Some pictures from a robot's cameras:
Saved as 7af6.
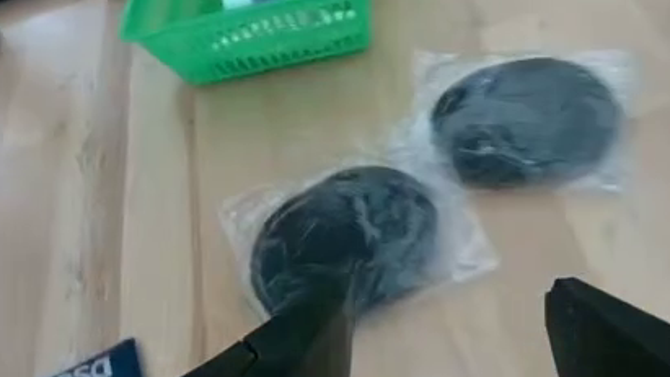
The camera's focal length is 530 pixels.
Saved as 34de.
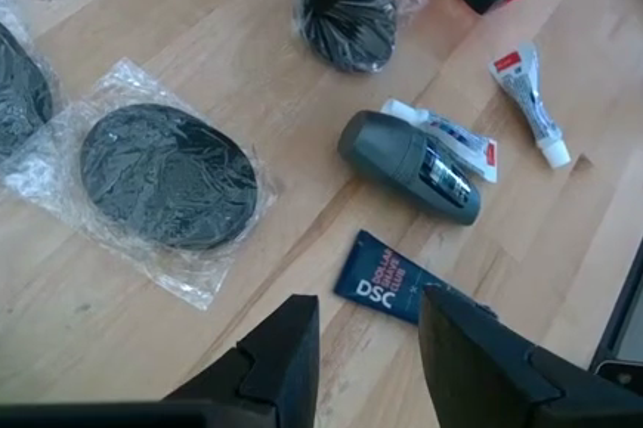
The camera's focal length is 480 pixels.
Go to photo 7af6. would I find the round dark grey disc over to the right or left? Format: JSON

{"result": "right"}

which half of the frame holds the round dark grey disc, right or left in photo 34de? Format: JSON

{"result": "left"}

